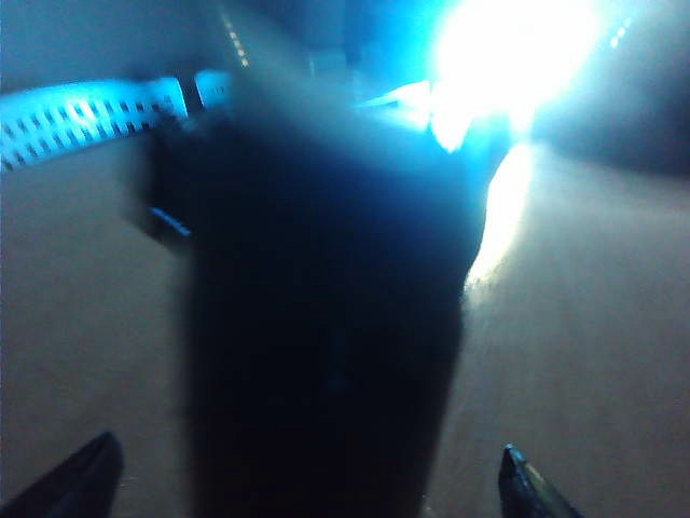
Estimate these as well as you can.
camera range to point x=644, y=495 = 28.9 centimetres
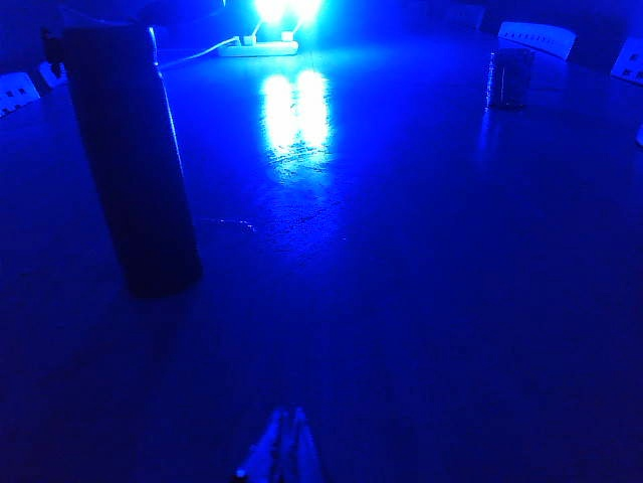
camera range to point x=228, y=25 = 168.4 centimetres
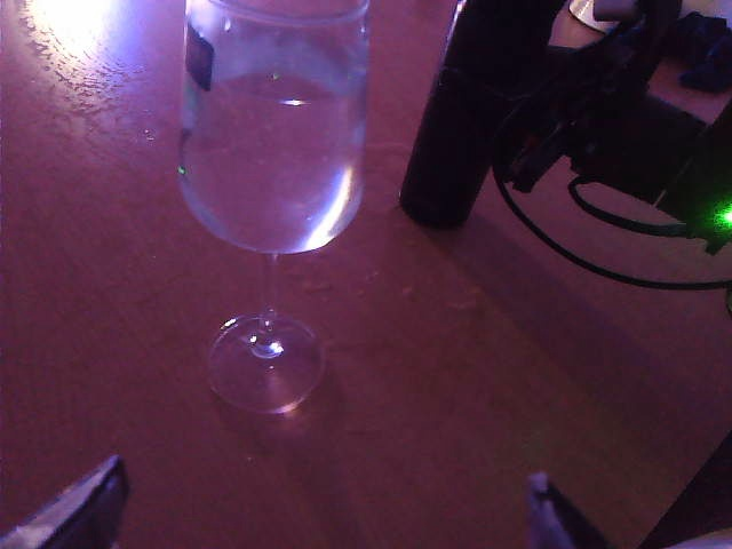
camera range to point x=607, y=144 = 31.7 centimetres
